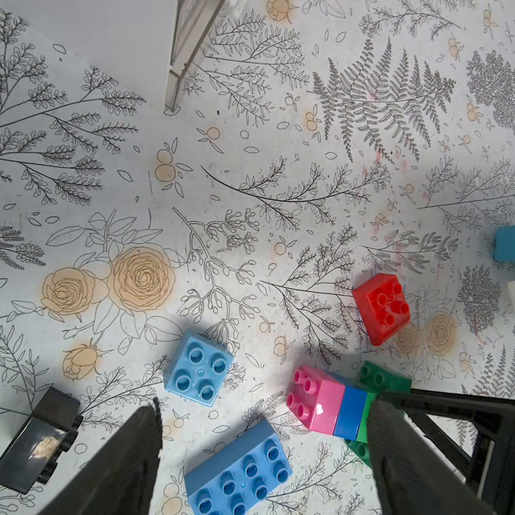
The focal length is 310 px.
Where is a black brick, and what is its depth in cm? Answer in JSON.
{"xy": [37, 440], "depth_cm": 14.9}
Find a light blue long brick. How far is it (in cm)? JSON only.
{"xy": [238, 469], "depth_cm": 19.7}
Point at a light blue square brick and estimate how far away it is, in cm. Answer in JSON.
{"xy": [199, 370], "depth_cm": 18.9}
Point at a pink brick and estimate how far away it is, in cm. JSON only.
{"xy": [313, 401], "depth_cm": 20.5}
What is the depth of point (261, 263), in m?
0.225
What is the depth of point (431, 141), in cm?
28.5
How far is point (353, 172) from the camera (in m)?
0.254
